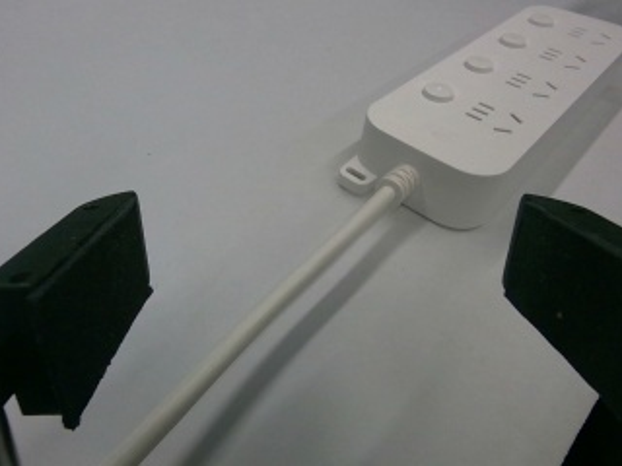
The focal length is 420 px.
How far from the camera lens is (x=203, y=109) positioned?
250 mm

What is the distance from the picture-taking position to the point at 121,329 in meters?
0.083

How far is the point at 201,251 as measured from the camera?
0.177 meters

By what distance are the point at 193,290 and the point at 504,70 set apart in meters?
0.196

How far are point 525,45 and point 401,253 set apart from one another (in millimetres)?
163

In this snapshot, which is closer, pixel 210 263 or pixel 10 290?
pixel 10 290

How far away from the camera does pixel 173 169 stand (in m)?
0.212

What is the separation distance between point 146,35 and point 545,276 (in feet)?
1.086

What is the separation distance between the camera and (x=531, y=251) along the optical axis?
0.293 feet

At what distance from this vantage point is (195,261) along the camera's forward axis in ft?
0.569

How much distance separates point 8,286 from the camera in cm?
6.0

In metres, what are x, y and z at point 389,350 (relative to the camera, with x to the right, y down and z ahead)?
(0.028, 0.042, 0.150)

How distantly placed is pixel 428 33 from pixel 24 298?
0.346 m

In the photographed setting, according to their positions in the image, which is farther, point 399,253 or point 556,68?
point 556,68

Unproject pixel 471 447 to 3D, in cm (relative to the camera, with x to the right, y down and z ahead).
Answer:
(4.9, 6.5, 12.9)

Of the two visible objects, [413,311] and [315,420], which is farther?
[413,311]

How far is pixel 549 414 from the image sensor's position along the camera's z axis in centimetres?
13.7

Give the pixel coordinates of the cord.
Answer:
[273, 313]
